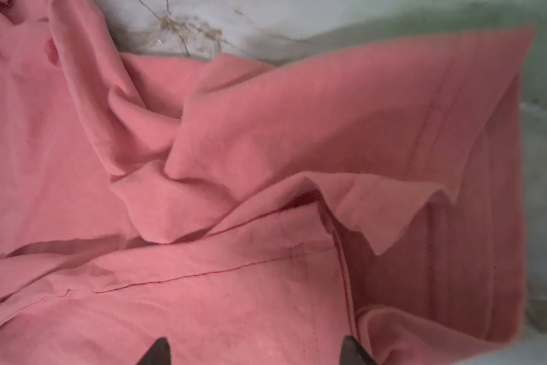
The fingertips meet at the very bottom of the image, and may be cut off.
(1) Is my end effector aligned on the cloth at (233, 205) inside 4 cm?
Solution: yes
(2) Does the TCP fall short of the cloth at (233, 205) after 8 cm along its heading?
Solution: no
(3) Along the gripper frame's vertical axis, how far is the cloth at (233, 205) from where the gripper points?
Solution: up by 2.2 cm
